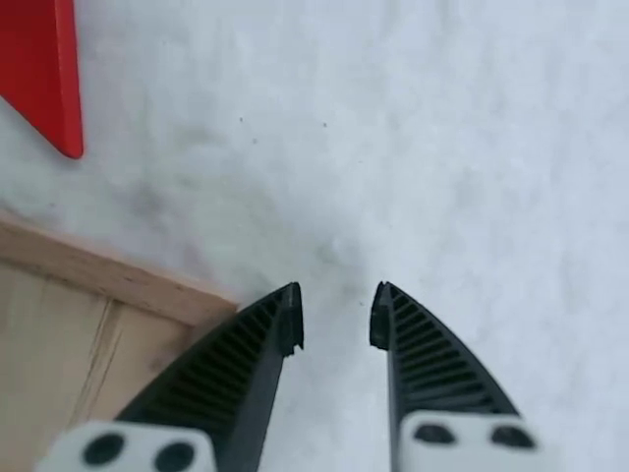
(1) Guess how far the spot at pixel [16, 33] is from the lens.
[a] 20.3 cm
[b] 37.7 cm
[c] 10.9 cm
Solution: c
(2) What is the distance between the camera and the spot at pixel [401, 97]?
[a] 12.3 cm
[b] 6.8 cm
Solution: a
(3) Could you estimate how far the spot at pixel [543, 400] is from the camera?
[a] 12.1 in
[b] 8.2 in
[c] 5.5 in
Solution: c
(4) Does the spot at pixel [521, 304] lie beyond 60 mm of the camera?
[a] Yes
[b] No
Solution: a
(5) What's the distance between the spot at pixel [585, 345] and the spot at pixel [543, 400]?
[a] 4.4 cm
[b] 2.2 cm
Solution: b
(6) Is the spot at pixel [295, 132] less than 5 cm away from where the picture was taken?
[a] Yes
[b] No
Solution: b
